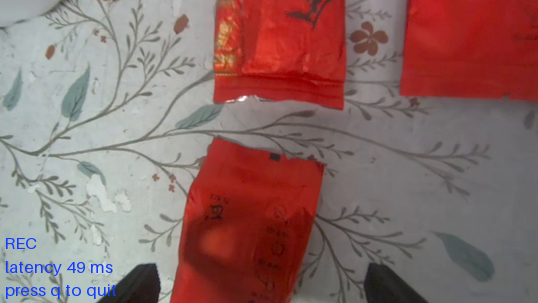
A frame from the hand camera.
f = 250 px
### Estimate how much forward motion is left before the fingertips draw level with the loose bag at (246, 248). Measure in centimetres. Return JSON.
{"estimate_cm": 1.1}

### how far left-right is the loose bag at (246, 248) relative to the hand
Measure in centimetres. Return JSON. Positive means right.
{"right_cm": -0.7}

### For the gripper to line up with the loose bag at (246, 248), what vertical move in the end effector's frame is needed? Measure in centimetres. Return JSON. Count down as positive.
{"down_cm": -0.3}

